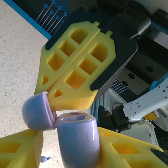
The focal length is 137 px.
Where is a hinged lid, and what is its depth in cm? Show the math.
Location: (37, 112)
Edge pixels: (32, 96), (42, 131)
Size in the image = √((42 - 32)² + (131 - 96)²) = 36 px
True size ≈ 1.9 cm
Depth = focal length × true size / size in the image = 137 × 1.9 / 36 = 7.2 cm
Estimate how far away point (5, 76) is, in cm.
41.6
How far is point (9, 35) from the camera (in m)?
0.52
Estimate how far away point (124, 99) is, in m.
0.88
